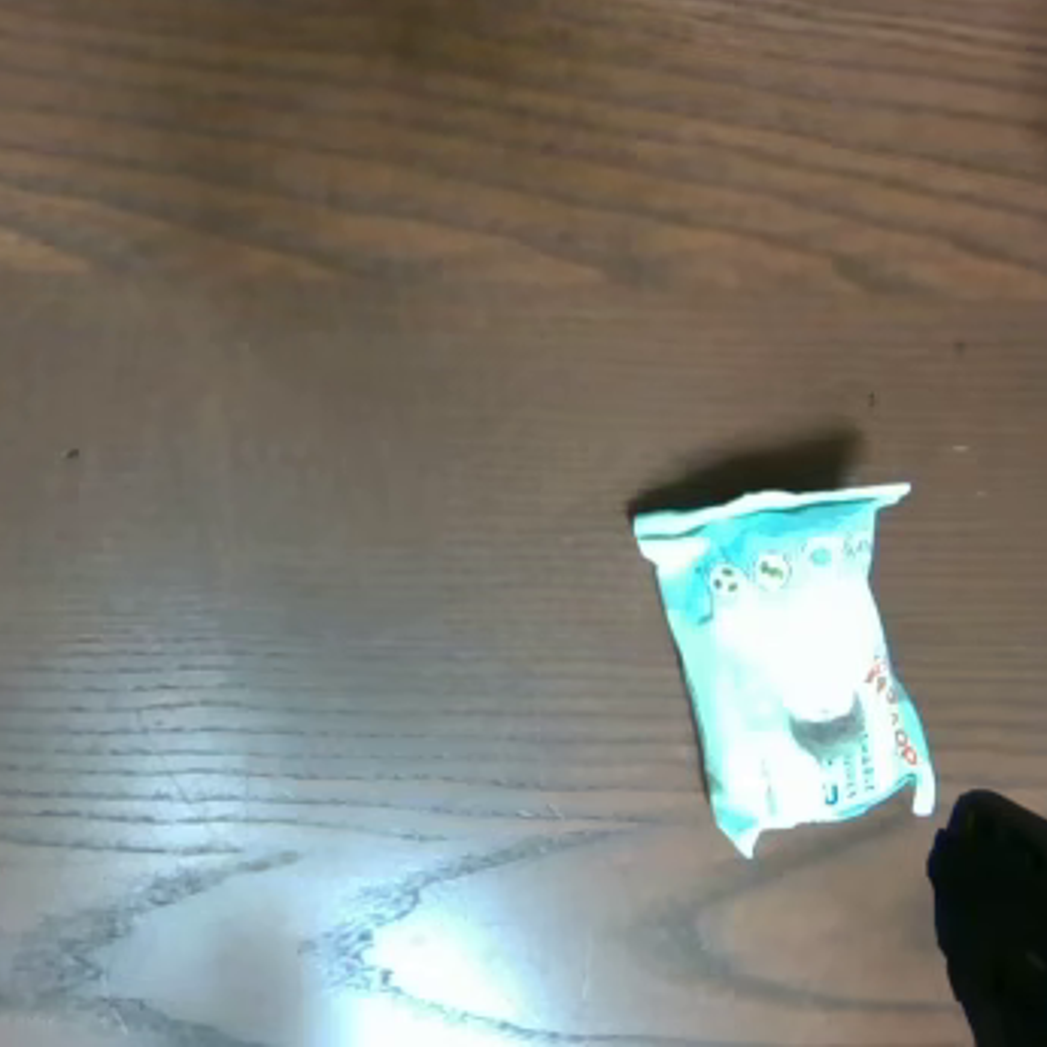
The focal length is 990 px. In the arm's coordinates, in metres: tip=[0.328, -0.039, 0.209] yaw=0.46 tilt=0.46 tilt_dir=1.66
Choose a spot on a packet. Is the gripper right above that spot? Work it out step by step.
Packet: pixel (802, 711)
Spot straight below the gripper: (323, 590)
Offset right in the picture ≈ 0.154 m
Offset up in the picture ≈ -0.039 m
Picture right, in the arm's axes = (cos(yaw), sin(yaw)) = (cos(0.46), sin(0.46)) = (0.896, 0.444)
Picture up, in the arm's axes = (-sin(yaw), cos(yaw)) = (-0.444, 0.896)
Move = offset right * picture right + offset up * picture up = 0.154 * (0.896, 0.444) + (-0.039) * (-0.444, 0.896) = (0.155, 0.033) m
Goal = tip + move = (0.328, -0.039) + (0.155, 0.033) = (0.483, -0.006) m
Length of the move = sqrt(0.155^2 + 0.033^2) = 0.158 m
Lined up (within 0.02 m)? 0.158 >= 0.02, so no
